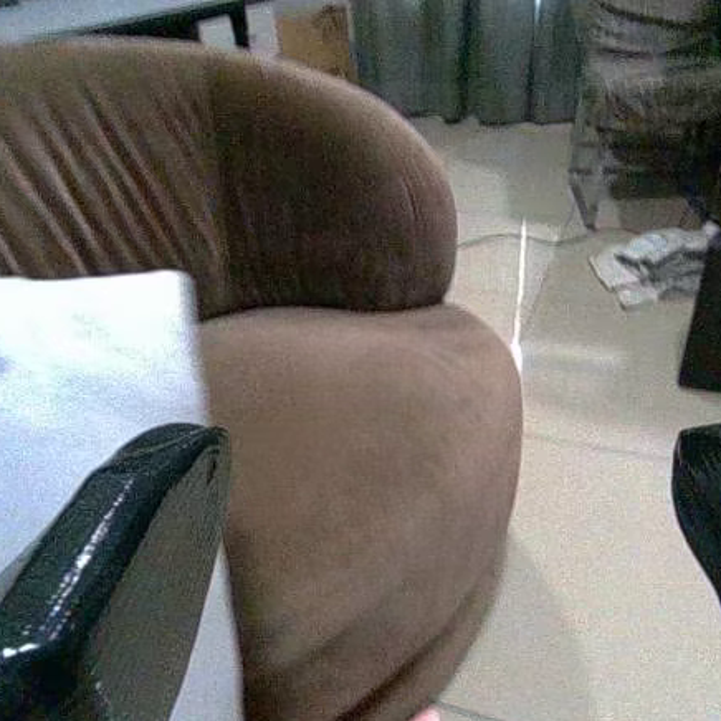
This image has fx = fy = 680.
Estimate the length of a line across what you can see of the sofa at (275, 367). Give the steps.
True size ≈ 89.4 cm
Edge pixels: (39, 46), (473, 637)
Size in the image = √((473 - 39)² + (637 - 46)²) = 733 px
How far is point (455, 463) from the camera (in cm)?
65.7
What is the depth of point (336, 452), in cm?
63.6
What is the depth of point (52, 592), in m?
0.06
